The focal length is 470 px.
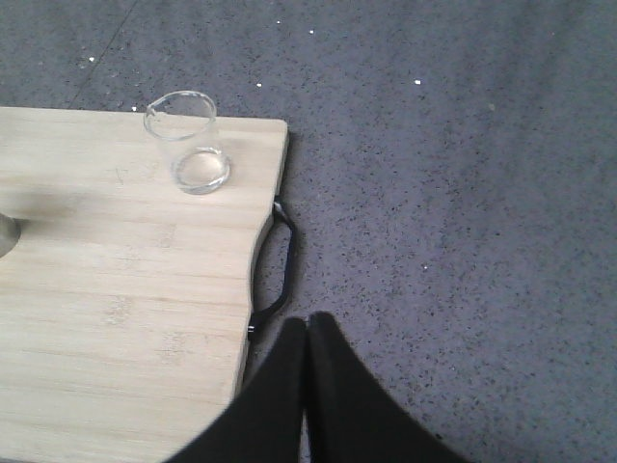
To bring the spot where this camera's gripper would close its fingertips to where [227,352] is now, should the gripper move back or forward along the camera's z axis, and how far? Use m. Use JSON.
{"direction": "forward", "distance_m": 0.164}

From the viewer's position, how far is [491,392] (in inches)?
10.92

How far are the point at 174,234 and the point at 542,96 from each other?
0.344 meters

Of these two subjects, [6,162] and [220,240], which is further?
[6,162]

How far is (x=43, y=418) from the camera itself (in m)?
0.262

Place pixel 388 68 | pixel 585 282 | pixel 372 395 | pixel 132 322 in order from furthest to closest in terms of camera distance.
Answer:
pixel 388 68
pixel 585 282
pixel 132 322
pixel 372 395

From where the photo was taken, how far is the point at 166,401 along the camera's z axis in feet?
0.868

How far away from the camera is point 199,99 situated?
334 mm

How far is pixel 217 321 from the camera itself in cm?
29.3

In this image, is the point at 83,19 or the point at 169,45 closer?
the point at 169,45

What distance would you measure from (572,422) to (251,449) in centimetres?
26.6

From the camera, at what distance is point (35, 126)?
0.407 m

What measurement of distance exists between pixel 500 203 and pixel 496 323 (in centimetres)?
10.2

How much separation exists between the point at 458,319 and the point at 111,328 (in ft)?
0.717

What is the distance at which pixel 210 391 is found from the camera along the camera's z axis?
0.268 m

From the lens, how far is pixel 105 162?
1.248ft

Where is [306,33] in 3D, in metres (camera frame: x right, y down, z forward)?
(-0.007, -0.202, 0.509)

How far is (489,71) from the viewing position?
45.7 centimetres

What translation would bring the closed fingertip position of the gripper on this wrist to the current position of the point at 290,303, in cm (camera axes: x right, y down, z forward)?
(-1.5, 2.3, 20.1)

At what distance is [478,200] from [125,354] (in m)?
0.269

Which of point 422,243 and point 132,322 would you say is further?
point 422,243

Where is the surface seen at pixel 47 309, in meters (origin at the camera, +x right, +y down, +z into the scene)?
(-0.169, 0.056, 0.305)

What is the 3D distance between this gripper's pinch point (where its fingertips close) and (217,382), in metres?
0.173

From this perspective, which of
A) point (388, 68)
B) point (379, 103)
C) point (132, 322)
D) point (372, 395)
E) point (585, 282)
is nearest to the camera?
point (372, 395)

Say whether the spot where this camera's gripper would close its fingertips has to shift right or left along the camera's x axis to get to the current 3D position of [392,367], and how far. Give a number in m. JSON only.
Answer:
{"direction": "right", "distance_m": 0.048}

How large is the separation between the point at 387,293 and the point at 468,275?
58 millimetres

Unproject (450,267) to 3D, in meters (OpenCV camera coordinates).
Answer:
(0.096, 0.032, 0.329)
